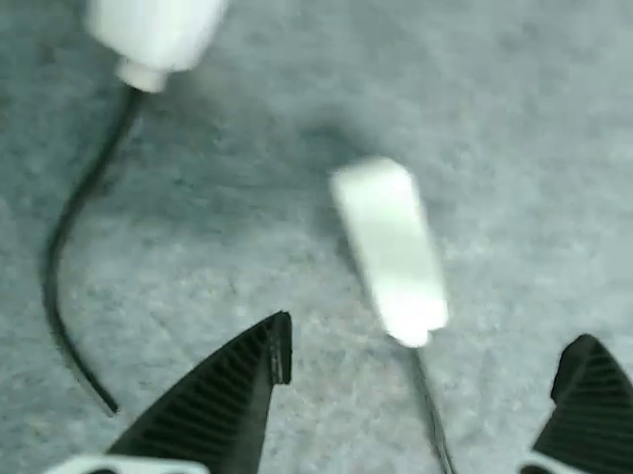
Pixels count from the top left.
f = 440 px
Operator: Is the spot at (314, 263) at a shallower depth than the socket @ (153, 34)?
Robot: No
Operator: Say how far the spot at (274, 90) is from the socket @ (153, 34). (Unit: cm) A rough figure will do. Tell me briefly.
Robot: Between the spot at (274, 90) and the socket @ (153, 34), the distance is 4cm.
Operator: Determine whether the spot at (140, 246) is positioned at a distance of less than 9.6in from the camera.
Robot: Yes
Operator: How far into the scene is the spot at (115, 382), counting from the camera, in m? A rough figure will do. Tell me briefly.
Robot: Measured from the camera, the spot at (115, 382) is 0.16m away.
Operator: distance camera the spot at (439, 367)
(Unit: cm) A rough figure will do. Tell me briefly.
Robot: Looking through the camera, the spot at (439, 367) is about 16cm away.
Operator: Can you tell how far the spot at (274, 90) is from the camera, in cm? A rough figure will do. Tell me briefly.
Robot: From where the picture was taken, the spot at (274, 90) is about 14cm away.
